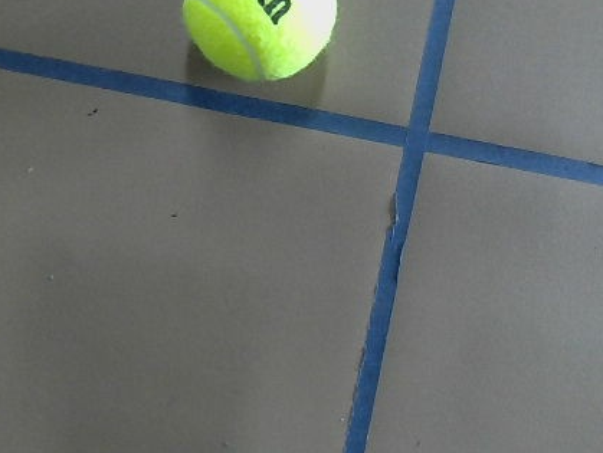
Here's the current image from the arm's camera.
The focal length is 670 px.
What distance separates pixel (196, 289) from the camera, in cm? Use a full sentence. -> The camera is separated from pixel (196, 289) by 32.8 centimetres.
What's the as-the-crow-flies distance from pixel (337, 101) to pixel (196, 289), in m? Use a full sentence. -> As the crow flies, pixel (337, 101) to pixel (196, 289) is 0.117 metres.
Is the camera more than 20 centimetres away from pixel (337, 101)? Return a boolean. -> true
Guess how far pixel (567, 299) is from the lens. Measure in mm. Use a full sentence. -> The camera is separated from pixel (567, 299) by 325 millimetres.
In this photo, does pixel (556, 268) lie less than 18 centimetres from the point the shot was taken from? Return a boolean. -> false
